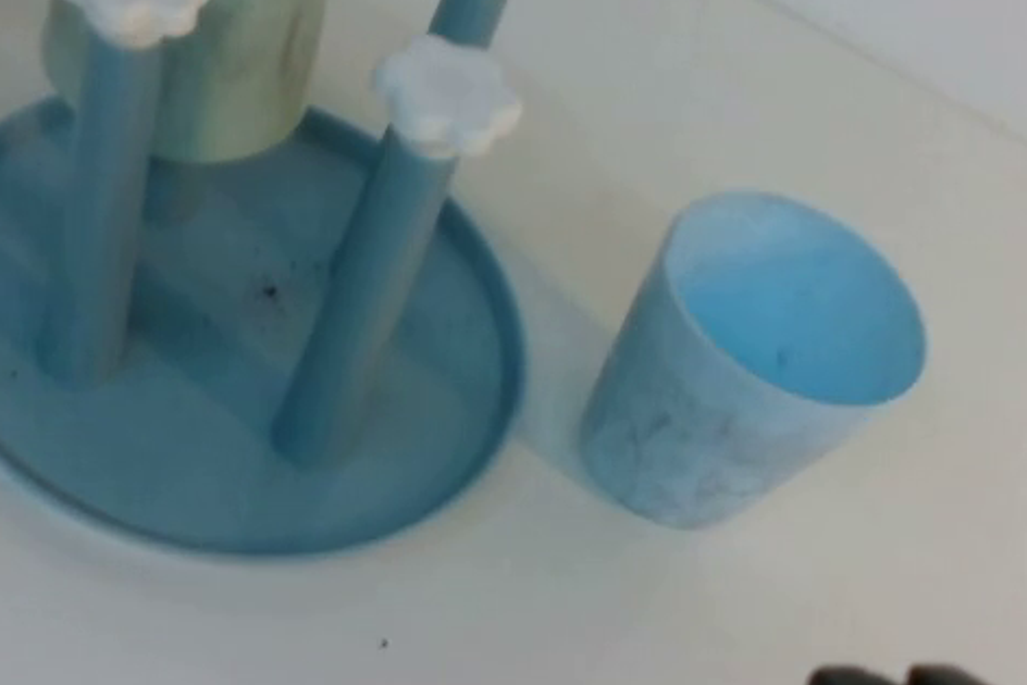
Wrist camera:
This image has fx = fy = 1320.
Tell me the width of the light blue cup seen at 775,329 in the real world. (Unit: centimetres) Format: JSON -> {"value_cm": 6.6}
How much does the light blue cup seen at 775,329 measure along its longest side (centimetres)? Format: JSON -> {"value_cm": 10.1}
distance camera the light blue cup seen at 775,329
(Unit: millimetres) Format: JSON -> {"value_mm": 405}
